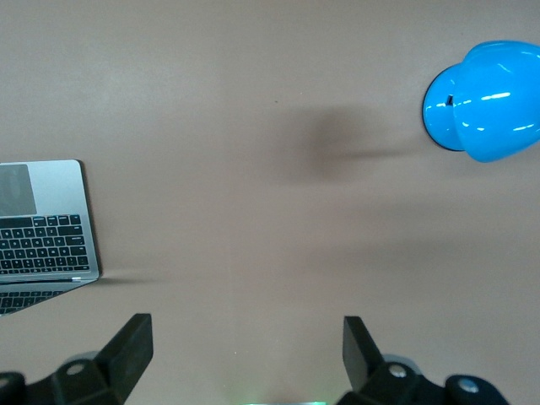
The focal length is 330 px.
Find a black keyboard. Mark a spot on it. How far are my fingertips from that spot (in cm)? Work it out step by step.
Where the fingertips would meet: pixel (250, 322), depth ≈ 16.4 cm
Black keyboard: pixel (36, 244), depth ≈ 55.8 cm
Forward = object depth - fingertip depth = 55.8 - 16.4 = 39.4 cm
Right of the fingertips ≈ -39.6 cm
Down from the fingertips ≈ 1.0 cm
Distance = sqrt(forward^2 + right^2 + down^2) = sqrt(39.4^2 + (-39.6)^2 + 1.0^2) = 55.9 cm
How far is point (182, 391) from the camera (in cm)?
63.7
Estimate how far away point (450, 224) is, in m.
0.58
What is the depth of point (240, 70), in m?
0.52
